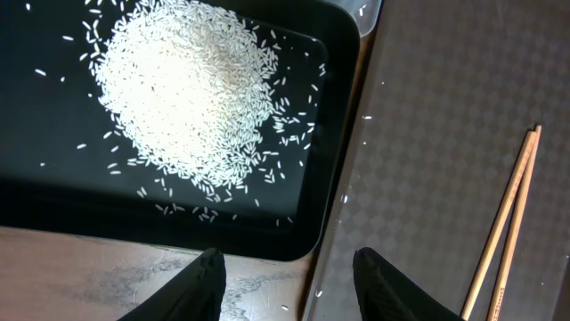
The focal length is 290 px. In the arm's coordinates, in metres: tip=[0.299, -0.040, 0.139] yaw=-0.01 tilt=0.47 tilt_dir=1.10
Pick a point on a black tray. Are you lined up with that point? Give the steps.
Black tray: at (64, 197)
Going straight down, the gripper lands at: (246, 194)
Error right in the picture ≈ -0.134 m
Error up in the picture ≈ 0.000 m
Picture right, in the arm's axes = (cos(yaw), sin(yaw)) = (cos(-0.01), sin(-0.01)) = (1.000, -0.010)
Picture up, in the arm's axes = (-sin(yaw), cos(yaw)) = (0.010, 1.000)
Move = error right * picture right + error up * picture up = -0.134 * (1.000, -0.010) + 0.000 * (0.010, 1.000) = (-0.134, 0.001) m
New position = tip + move = (0.299, -0.040) + (-0.134, 0.001) = (0.165, -0.039) m
Distance to move = sqrt((-0.134)^2 + 0.001^2) = 0.134 m
Lined up (within 0.02 m)? 0.134 >= 0.02, so no
